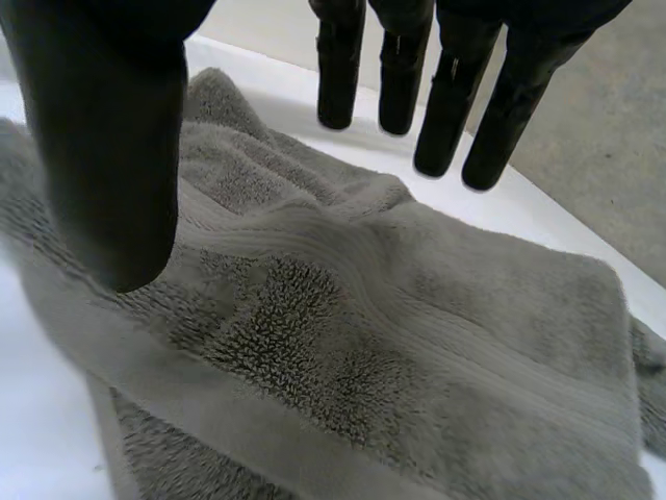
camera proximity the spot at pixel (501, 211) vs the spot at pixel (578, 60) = the spot at pixel (501, 211)
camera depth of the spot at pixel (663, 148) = 0.569 meters
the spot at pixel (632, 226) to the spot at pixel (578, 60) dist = 0.287 meters
